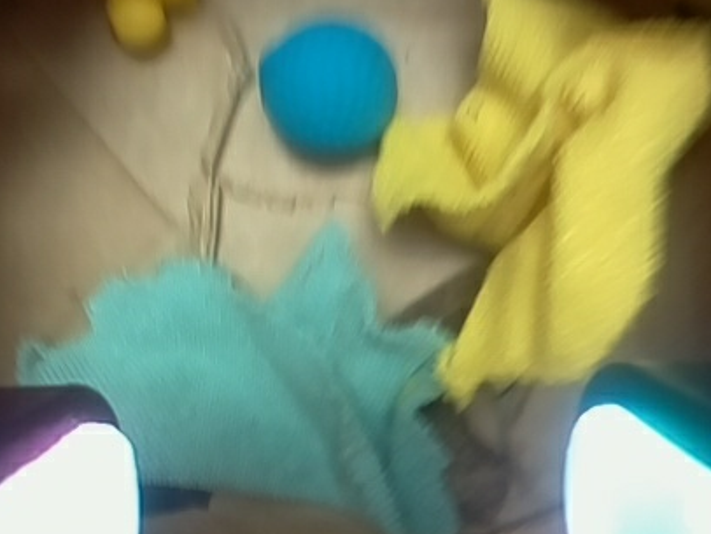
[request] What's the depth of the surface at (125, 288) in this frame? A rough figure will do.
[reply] About 166 millimeters from the camera.
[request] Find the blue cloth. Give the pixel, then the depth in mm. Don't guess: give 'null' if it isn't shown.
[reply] (253, 394), 166 millimeters
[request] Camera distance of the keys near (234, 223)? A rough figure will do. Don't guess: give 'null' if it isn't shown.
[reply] null
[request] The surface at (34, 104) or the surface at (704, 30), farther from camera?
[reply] The surface at (34, 104) is further.
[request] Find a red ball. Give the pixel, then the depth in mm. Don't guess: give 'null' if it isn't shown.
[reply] null
